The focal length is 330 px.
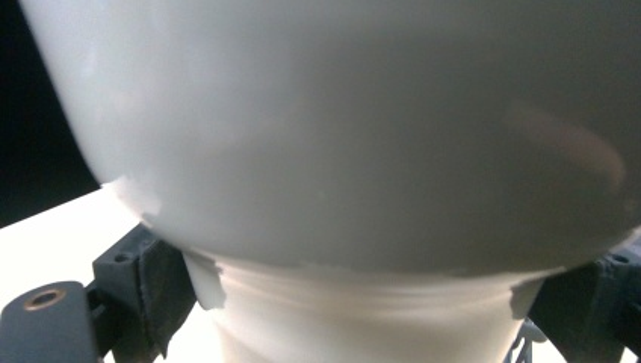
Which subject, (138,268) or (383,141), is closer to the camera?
(383,141)

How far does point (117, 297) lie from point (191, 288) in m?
0.019

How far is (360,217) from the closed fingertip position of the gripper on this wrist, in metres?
0.064

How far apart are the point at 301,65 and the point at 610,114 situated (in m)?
0.041

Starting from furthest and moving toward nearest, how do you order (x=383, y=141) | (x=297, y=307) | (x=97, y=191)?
1. (x=97, y=191)
2. (x=297, y=307)
3. (x=383, y=141)

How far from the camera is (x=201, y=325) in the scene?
0.285 meters

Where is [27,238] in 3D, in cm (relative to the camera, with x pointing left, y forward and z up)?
(35.0, 39.1, -6.9)

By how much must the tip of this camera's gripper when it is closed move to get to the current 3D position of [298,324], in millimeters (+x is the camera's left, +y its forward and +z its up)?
(13, -44, -23)

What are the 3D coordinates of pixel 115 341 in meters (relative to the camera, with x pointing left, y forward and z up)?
(0.043, 0.068, -0.033)

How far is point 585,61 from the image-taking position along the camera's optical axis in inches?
1.59

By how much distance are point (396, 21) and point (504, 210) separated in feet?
0.104

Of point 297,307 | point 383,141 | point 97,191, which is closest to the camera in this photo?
point 383,141

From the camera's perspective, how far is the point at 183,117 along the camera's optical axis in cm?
4.7

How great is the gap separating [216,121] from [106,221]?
18.31 inches

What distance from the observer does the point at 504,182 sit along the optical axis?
0.047 meters

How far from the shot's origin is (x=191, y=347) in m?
0.267

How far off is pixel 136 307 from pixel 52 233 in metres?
0.444

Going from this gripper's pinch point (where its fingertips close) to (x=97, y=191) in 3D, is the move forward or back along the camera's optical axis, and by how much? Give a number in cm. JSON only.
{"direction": "forward", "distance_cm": 38.6}

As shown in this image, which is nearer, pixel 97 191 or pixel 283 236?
pixel 283 236

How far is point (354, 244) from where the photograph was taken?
0.051m

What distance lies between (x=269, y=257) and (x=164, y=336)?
0.125ft

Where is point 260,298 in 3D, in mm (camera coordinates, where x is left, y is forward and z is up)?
(12, 66, -24)

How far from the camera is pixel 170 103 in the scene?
0.047 metres

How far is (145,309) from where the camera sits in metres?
0.068

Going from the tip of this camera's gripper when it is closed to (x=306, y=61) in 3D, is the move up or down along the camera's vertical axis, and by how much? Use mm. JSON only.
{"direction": "up", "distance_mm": 21}

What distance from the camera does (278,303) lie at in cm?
6.5
